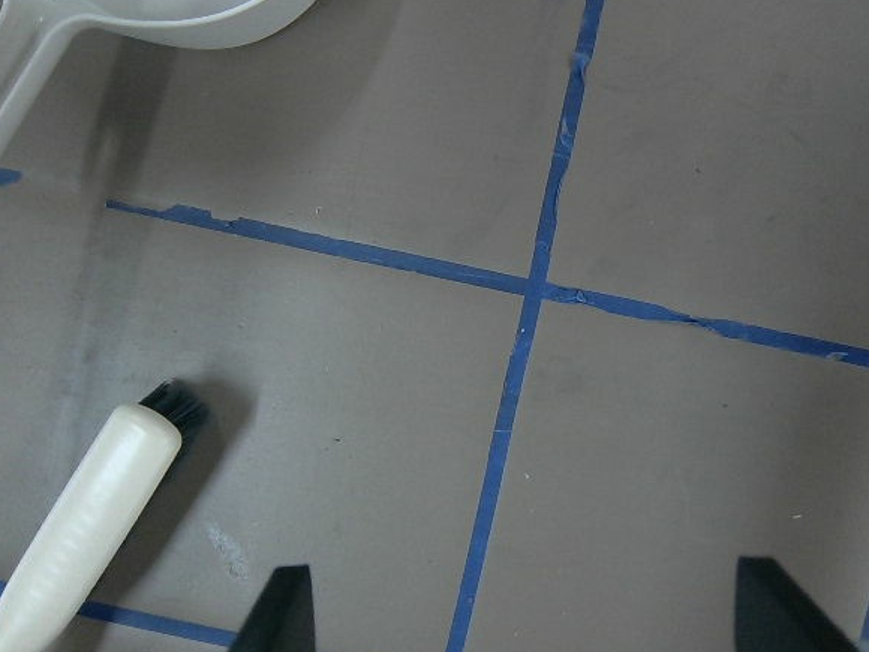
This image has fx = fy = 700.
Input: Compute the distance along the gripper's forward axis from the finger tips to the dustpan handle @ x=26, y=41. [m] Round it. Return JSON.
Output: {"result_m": 0.19}
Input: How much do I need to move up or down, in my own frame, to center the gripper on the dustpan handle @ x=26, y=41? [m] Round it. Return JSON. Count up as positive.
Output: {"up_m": 0.17}
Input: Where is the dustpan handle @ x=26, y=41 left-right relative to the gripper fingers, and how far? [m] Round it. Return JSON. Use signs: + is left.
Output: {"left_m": 0.22}
